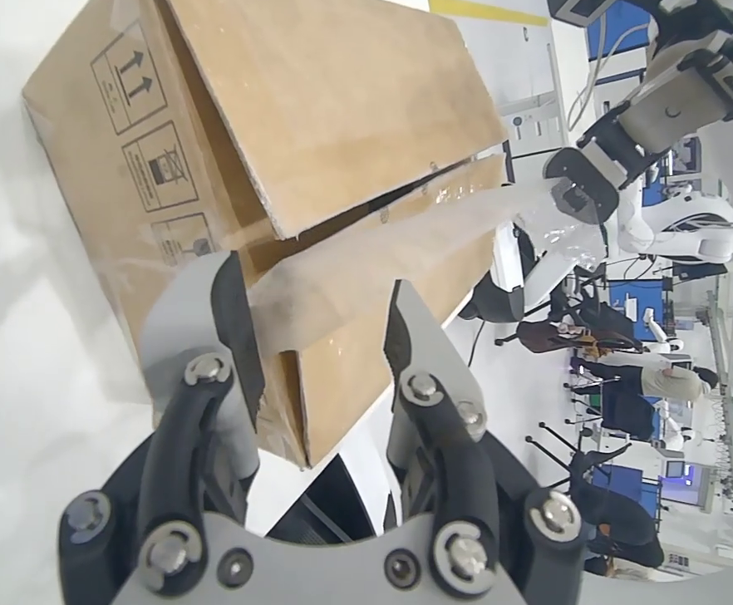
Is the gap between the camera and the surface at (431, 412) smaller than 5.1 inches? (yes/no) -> yes
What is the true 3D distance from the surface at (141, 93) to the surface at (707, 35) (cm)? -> 36.3 centimetres
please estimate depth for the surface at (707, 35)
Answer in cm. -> 26.9 centimetres
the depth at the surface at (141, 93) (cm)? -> 15.0 centimetres
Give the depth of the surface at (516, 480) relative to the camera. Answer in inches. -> 3.1 inches
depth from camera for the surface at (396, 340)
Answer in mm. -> 115 millimetres
